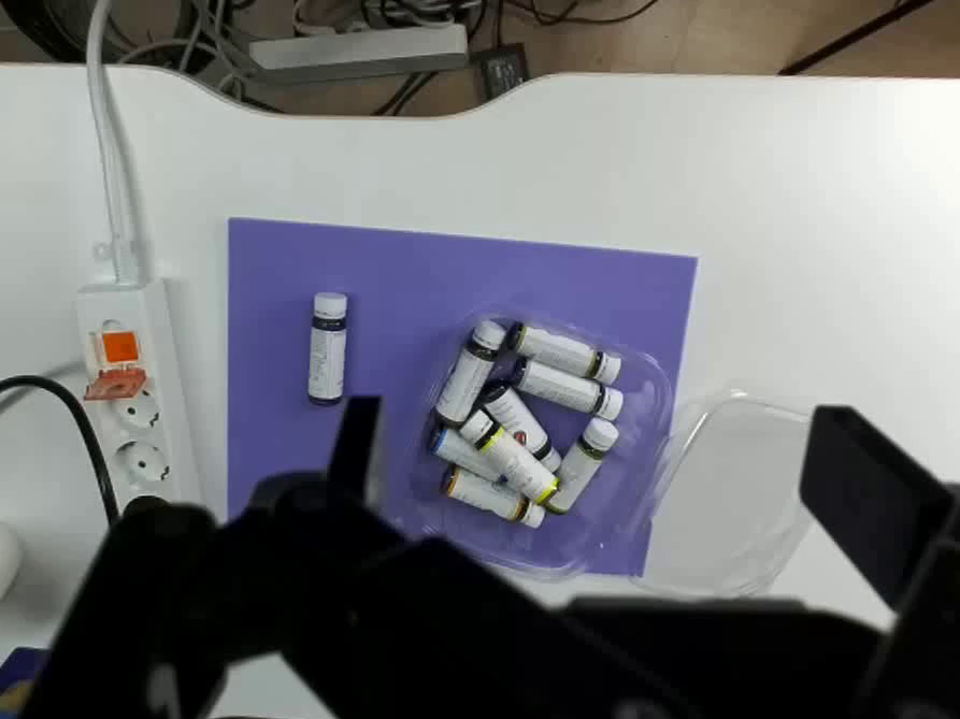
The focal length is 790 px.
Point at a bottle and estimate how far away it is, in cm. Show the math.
Pixel: (583, 460)
Edges: (551, 511), (607, 421)
Apparent span = sqrt((607 - 551)^2 + (511 - 421)^2) = 106 px
Physical span: about 8.0 cm
Distance = focal length * physical span / apparent span = 790 * 8.0 / 106 = 59.6 cm
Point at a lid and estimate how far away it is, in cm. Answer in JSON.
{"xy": [731, 519], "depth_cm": 61.5}
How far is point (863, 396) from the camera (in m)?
0.58
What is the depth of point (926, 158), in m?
0.53
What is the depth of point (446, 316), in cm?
55.9
